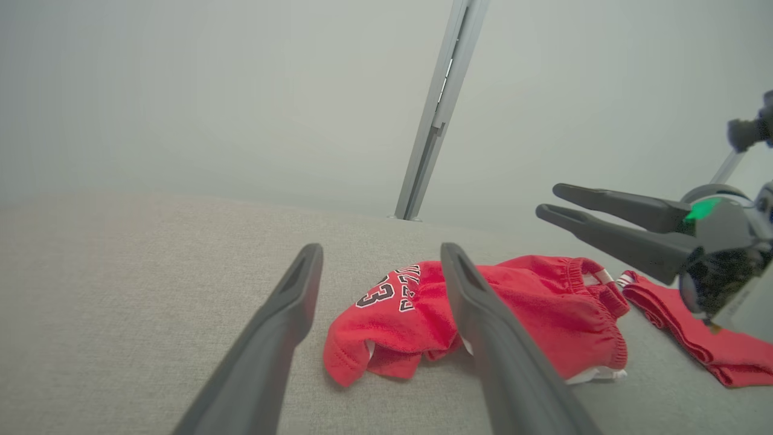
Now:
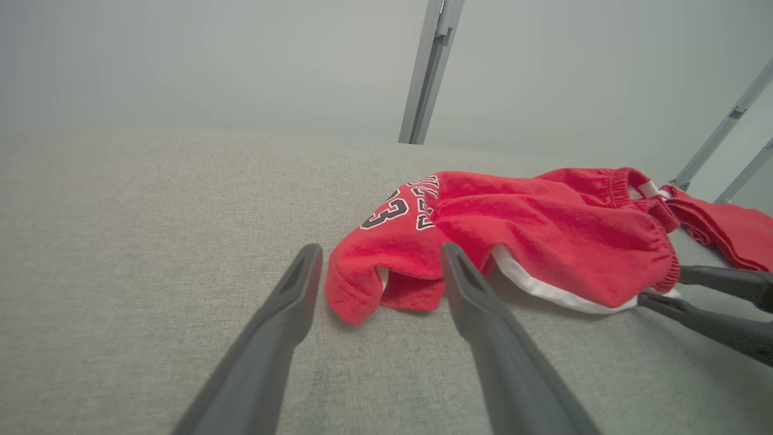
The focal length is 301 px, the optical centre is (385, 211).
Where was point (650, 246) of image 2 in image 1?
[595, 329]
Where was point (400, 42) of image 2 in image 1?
[400, 129]
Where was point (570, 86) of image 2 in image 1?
[550, 171]
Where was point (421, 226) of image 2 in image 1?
[403, 308]
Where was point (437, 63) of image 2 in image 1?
[432, 147]
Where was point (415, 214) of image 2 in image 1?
[399, 298]
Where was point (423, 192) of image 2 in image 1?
[406, 280]
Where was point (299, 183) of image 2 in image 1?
hidden
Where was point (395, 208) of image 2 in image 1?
[384, 291]
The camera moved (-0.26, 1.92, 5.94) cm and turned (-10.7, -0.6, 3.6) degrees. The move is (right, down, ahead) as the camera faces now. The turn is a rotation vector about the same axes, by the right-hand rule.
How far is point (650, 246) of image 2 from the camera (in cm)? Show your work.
In image 1: (595, 329)
Lens distortion: too large to triangulate
Depth by eye ≈ 20.9 cm
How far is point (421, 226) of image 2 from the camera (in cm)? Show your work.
In image 1: (403, 308)
Lens distortion: small
Corrected for the turn = (403, 308) rotated by (10.7, 0.6, -3.6) degrees = (409, 248)
Disparity in y = 248 - 226 = 22 px
Pixels from centre = 248 - 211 = 37 px
Depth = (focal length · move down - pixels from centre · move ahead) / disparity = (301 · 1.92 - 37 · 5.94) / 22 = (577.92 - 219.78) / 22 = 358.14 / 22 = 16.3 cm
